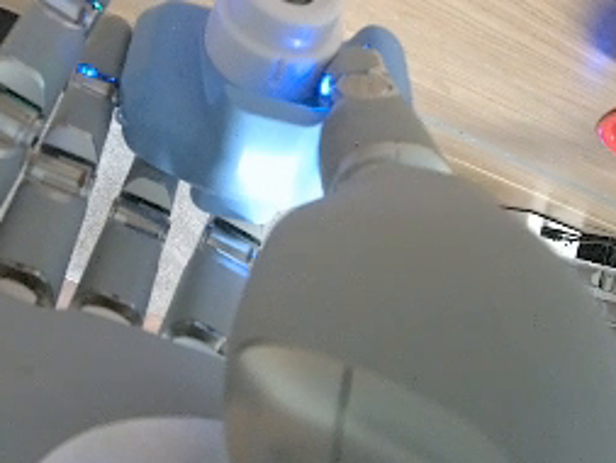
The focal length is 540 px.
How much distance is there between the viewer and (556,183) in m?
0.76

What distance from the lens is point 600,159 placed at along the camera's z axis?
0.60m

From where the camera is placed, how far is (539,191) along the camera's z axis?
0.81 meters

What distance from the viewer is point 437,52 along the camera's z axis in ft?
1.38

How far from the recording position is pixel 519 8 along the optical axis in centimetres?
33.0

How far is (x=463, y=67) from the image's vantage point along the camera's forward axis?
17.05 inches

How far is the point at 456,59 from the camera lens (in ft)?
1.40
